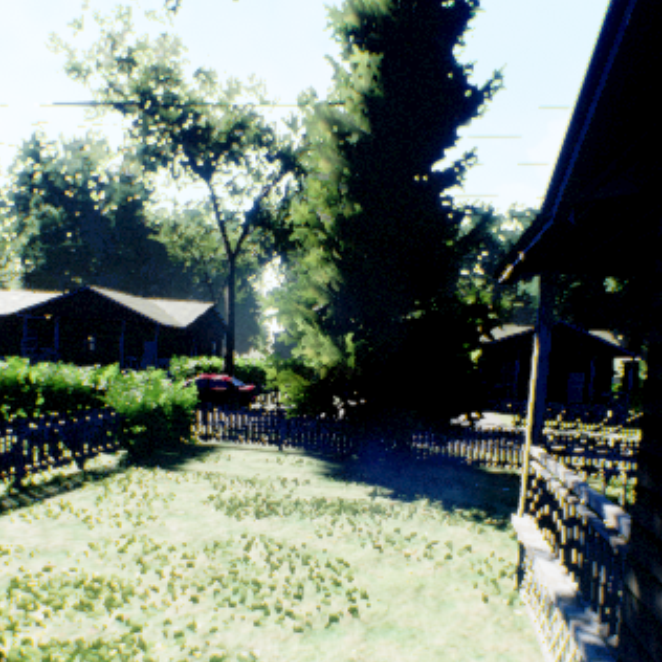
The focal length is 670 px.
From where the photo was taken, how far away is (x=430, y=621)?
7.83 metres

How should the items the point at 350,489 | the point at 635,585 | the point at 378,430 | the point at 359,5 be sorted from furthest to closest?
the point at 359,5
the point at 378,430
the point at 350,489
the point at 635,585

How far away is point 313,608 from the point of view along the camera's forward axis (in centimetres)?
795

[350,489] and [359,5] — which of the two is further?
[359,5]

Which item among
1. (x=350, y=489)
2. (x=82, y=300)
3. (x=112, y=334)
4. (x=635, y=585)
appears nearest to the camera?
(x=635, y=585)

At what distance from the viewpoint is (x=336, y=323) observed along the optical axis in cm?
1985

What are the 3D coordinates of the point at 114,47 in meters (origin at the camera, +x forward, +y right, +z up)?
(36.70, -11.45, 14.75)

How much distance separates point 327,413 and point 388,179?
7.14m

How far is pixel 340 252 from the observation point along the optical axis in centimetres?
1882

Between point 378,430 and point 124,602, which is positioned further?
point 378,430

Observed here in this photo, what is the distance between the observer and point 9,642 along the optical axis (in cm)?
646

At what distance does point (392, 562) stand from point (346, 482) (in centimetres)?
604

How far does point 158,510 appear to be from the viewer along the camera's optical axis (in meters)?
12.2

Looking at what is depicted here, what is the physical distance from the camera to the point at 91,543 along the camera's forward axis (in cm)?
969

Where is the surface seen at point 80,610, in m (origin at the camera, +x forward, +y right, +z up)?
(7.32, -2.84, -3.19)

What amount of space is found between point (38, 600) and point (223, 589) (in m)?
2.19

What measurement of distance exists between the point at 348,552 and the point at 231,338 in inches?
1193

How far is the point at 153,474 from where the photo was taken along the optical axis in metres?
15.1

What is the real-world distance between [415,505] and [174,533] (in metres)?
5.65

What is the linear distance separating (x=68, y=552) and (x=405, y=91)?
1442 centimetres

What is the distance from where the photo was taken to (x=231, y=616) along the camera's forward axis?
7.44 meters

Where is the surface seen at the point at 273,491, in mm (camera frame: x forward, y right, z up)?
(14710, -1298, -3632)

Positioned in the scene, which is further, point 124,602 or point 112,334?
point 112,334
